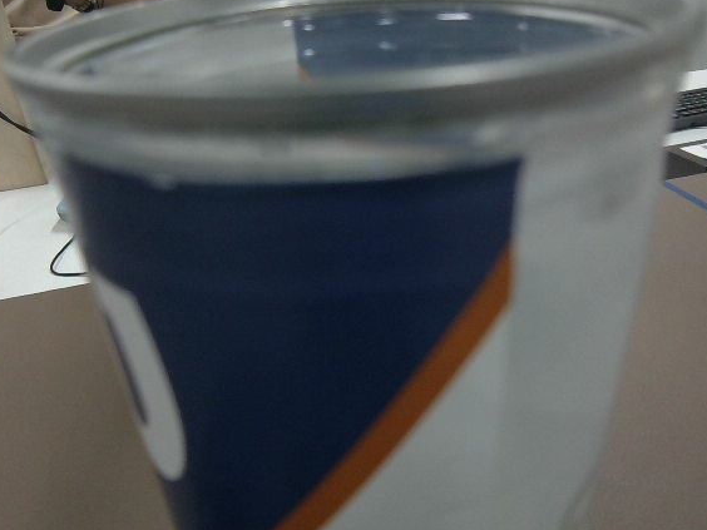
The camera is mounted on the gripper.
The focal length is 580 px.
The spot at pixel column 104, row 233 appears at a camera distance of 6 in.
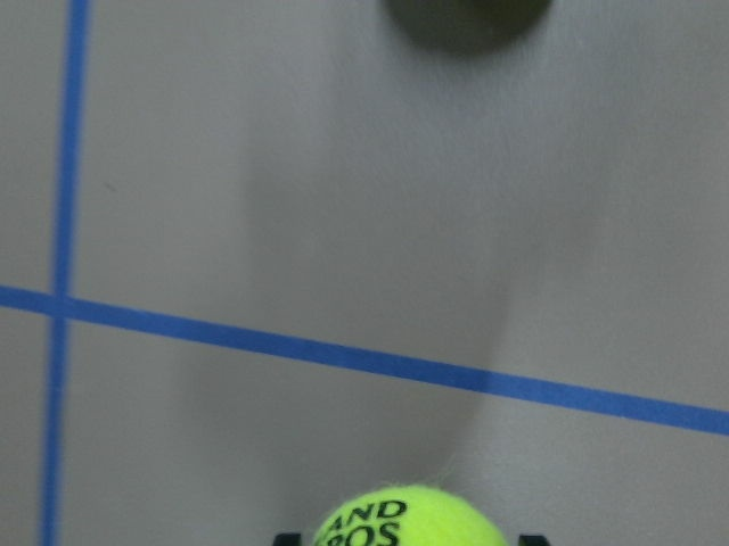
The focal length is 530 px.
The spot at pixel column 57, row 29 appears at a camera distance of 10 in.
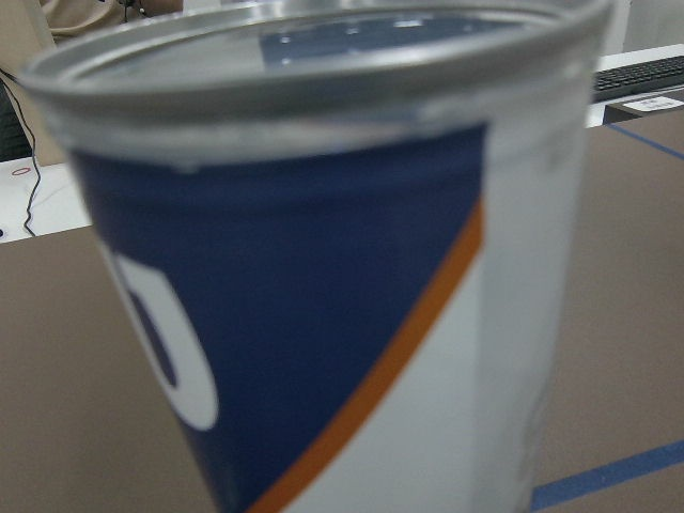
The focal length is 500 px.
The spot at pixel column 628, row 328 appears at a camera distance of 12 in.
